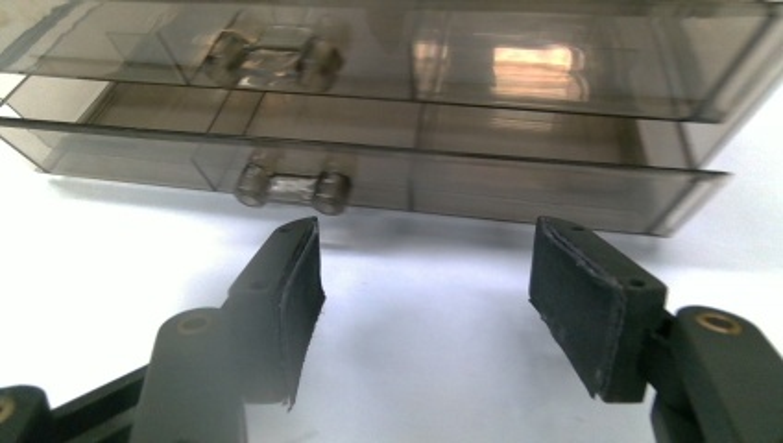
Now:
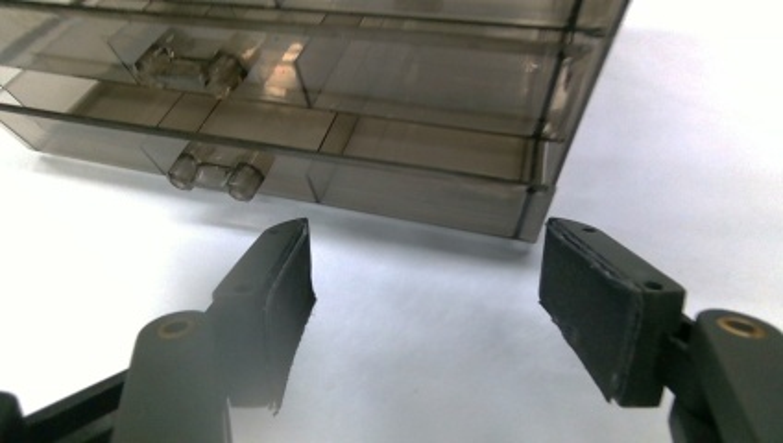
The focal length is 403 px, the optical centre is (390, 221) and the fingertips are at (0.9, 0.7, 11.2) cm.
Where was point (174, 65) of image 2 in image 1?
[251, 56]
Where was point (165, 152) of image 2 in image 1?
[221, 163]
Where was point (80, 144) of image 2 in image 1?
[104, 161]
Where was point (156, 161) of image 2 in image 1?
[207, 175]
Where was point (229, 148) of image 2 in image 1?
[309, 154]
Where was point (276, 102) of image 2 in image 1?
[369, 96]
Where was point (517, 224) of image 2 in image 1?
[657, 218]
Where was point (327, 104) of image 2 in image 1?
[431, 94]
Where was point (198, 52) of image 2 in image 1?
[280, 40]
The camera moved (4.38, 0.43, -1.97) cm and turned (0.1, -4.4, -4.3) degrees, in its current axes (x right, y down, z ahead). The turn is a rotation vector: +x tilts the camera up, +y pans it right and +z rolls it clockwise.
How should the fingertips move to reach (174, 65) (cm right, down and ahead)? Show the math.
In image 1: (251, 56)
Lens distortion: small
Corrected for the turn = (251, 56) rotated by (-0.1, 4.4, 4.3) degrees = (297, 52)
Parallax in x = 297 − 174 = 123 px
Pixels from centre = 297 − 390 = -93 px
Depth = (focal length × move right − pixels from centre × move ahead) / parallax = (403 × 4.38 − (-93) × (-1.97)) / 123 = (1765.14 − 183.21) / 123 = 1581.93 / 123 = 12.9 cm
Right of the camera = (x − centre x) × depth / focal length = (174 − 390) × 12.9 / 403 = -6.9 cm
Down from the camera = (y − centre y) × depth / focal length = (65 − 221) × 12.9 / 403 = -5.0 cm
From the fingertips = (right, down, depth) − fingertips = (-6.9, -5.0, 12.9) − (0.9, 0.7, 11.2) = (-7.8, -5.7, 1.7) cm
Is that point where the fingertips would close? no
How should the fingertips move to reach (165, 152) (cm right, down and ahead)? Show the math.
In image 1: (221, 163)
Lens distortion: small
Corrected for the turn = (221, 163) rotated by (-0.1, 4.4, 4.3) degrees = (261, 154)
Parallax in x = 261 − 165 = 96 px
Pixels from centre = 261 − 390 = -129 px
Depth = (focal length × move right − pixels from centre × move ahead) / parallax = (403 × 4.38 − (-129) × (-1.97)) / 96 = (1765.14 − 254.13) / 96 = 1511.01 / 96 = 15.7 cm
Right of the camera = (x − centre x) × depth / focal length = (165 − 390) × 15.7 / 403 = -8.8 cm
Down from the camera = (y − centre y) × depth / focal length = (152 − 221) × 15.7 / 403 = -2.7 cm
From the fingertips = (right, down, depth) − fingertips = (-8.8, -2.7, 15.7) − (0.9, 0.7, 11.2) = (-9.7, -3.4, 4.5) cm
Is that point where the fingertips would close? no
